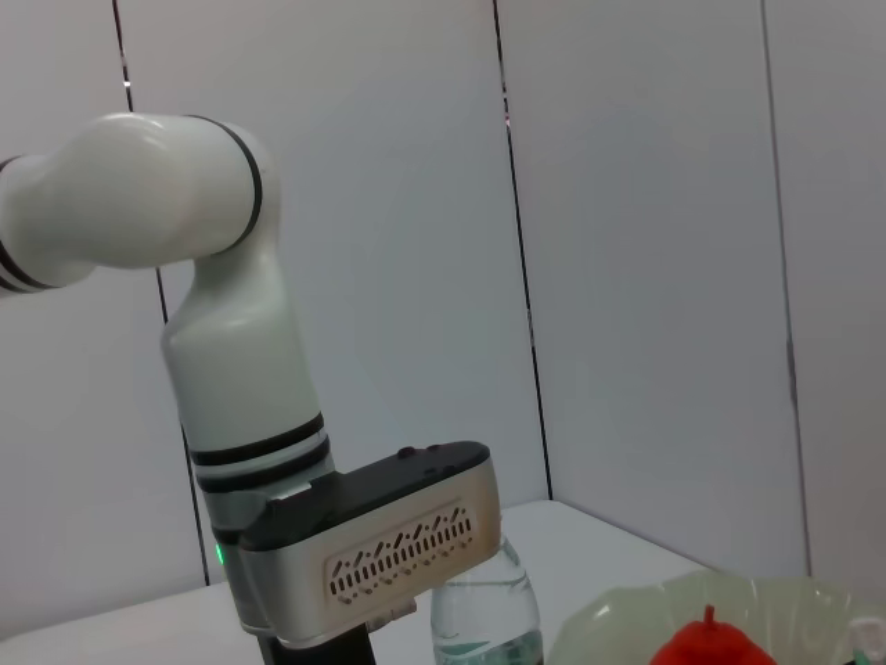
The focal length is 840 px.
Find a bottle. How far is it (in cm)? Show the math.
Location: (485, 625)
Edges: (431, 600), (536, 600)
Apparent size = 536 − 431 = 105 px
Actual size ≈ 5.8 cm
Depth = focal length × actual size / apparent size = 840 × 5.8 / 105 = 46.4 cm
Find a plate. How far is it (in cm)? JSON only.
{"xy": [630, 617], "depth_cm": 57.3}
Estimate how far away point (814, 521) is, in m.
0.63
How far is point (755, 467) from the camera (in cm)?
67.9
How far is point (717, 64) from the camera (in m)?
0.65
